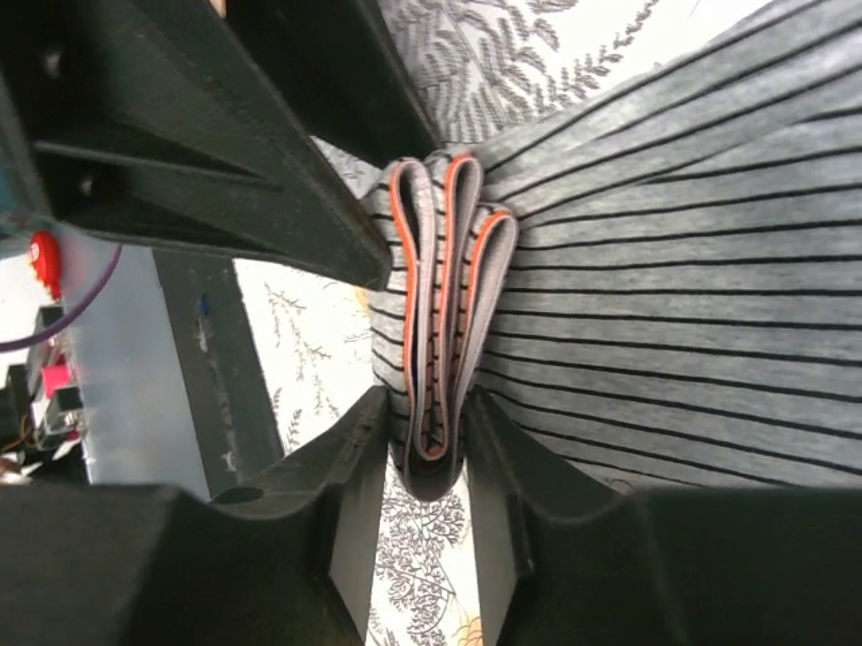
### The striped cloth at (675,339): nearer than 5 inches to the end effector's fingertips? (Y/N)
Y.

